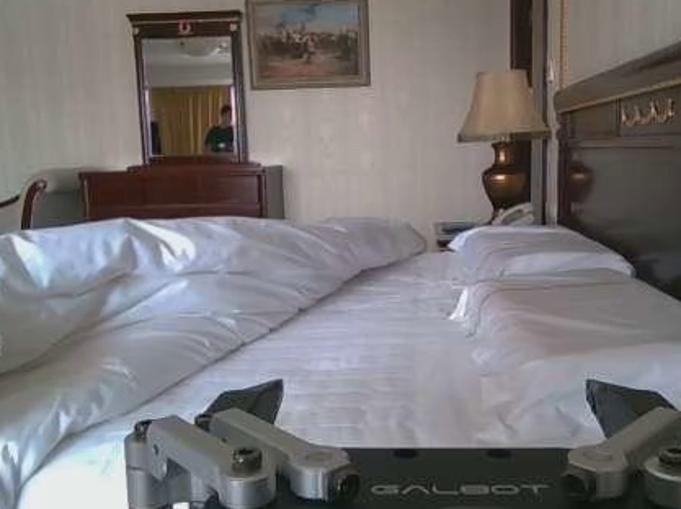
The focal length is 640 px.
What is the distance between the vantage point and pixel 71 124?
4.519 m

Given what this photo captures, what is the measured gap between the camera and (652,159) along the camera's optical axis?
1489 millimetres

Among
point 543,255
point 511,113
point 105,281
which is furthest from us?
point 511,113

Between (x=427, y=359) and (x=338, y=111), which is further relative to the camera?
(x=338, y=111)

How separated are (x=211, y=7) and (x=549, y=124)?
8.182ft

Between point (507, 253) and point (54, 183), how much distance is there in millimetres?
3024

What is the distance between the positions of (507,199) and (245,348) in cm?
189.9

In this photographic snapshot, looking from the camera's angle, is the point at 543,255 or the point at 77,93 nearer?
the point at 543,255

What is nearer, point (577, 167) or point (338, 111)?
point (577, 167)

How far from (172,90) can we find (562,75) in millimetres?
2710

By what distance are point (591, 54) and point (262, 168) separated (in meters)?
2.262

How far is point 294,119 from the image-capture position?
432.1 centimetres

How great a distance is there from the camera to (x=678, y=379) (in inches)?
33.04

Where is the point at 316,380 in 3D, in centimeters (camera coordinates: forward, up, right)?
(115.0, -22.5, -4.1)

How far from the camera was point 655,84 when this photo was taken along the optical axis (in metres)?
1.430

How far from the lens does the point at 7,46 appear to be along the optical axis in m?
4.487

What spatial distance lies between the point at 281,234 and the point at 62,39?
12.085 feet

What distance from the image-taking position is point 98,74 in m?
4.439

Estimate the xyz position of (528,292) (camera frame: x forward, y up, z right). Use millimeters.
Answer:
(1265, -78, 380)

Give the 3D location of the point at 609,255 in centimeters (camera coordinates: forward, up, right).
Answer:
(166.3, -0.3, 72.8)

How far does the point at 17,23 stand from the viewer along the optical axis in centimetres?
445.3

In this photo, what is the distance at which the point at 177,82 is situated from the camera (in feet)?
14.252

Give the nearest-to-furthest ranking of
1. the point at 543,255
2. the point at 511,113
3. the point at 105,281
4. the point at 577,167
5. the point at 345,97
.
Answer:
the point at 105,281 → the point at 543,255 → the point at 577,167 → the point at 511,113 → the point at 345,97
